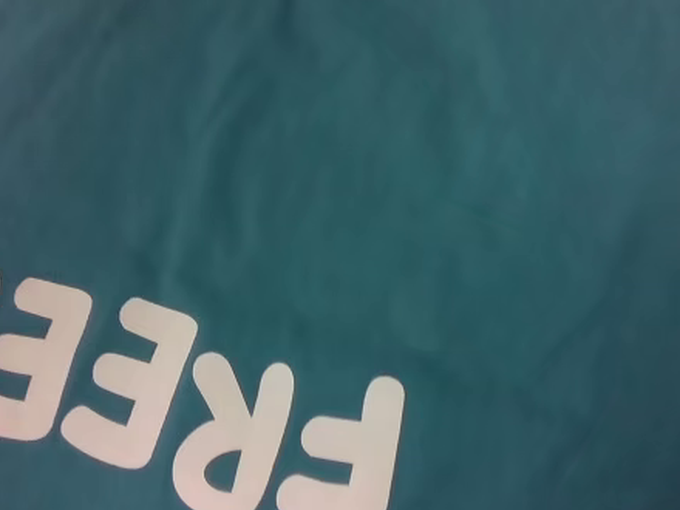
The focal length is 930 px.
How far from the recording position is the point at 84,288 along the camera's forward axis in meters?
0.326

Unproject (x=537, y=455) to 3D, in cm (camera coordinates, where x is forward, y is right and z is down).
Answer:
(27.1, 5.7, 5.8)

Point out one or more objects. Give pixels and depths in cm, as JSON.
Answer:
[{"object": "lettering", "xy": [159, 416], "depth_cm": 30.3}]

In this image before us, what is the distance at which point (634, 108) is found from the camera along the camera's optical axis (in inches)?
12.02

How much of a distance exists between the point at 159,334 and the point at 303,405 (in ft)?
0.187

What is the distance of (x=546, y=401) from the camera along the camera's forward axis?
0.907ft

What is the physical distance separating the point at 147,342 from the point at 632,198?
0.164 meters

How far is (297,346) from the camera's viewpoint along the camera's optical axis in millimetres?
301

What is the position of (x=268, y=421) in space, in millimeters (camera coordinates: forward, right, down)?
(294, -23, 52)

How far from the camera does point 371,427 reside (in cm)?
28.6

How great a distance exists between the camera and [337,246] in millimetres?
310

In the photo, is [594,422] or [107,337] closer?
[594,422]

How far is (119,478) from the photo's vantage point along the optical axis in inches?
11.74

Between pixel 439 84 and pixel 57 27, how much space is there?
0.156 m

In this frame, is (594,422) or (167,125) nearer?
(594,422)

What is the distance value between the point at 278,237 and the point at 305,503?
89 mm

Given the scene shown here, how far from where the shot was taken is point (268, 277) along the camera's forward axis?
0.312 m
